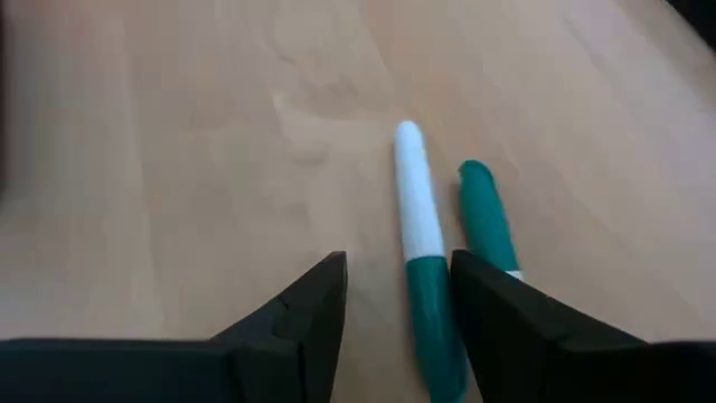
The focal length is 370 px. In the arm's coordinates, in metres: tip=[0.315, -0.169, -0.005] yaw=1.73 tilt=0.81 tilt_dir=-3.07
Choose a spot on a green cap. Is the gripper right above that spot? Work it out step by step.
Green cap: at (434, 319)
Spot straight below the gripper: (392, 270)
Error right in the picture: about 0.008 m
Error up in the picture: about -0.017 m
Picture right, in the arm's axes = (cos(yaw), sin(yaw)) = (cos(1.73), sin(1.73)) = (-0.159, 0.987)
Picture up, in the arm's axes = (-sin(yaw), cos(yaw)) = (-0.987, -0.159)
Move = error right * picture right + error up * picture up = 0.008 * (-0.159, 0.987) + (-0.017) * (-0.987, -0.159) = (0.016, 0.011) m
Target = tip + move = (0.315, -0.169) + (0.016, 0.011) = (0.331, -0.158) m
Length of the move = sqrt(0.016^2 + 0.011^2) = 0.019 m
Lined up (within 0.02 m)? 0.019 < 0.02, so yes
